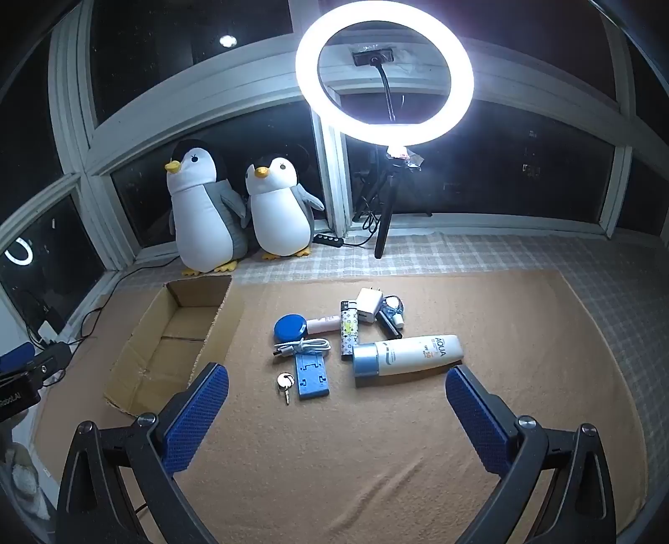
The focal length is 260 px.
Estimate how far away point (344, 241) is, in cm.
57.0
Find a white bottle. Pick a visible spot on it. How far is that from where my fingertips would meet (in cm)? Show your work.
Where the fingertips would meet: pixel (338, 362), depth ~ 12.9 cm
White bottle: pixel (400, 355), depth ~ 30.2 cm
Forward = object depth - fingertip depth = 30.2 - 12.9 = 17.3 cm
Right of the fingertips ~ 7.8 cm
Down from the fingertips ~ 4.3 cm
Straight-line distance = sqrt(forward**2 + right**2 + down**2) = sqrt(17.3**2 + 7.8**2 + 4.3**2) = 19.5 cm
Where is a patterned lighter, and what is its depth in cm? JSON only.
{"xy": [349, 306], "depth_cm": 37.2}
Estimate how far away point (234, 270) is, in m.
0.542
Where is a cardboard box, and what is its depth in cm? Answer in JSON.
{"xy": [187, 329], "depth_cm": 40.6}
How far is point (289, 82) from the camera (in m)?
0.358
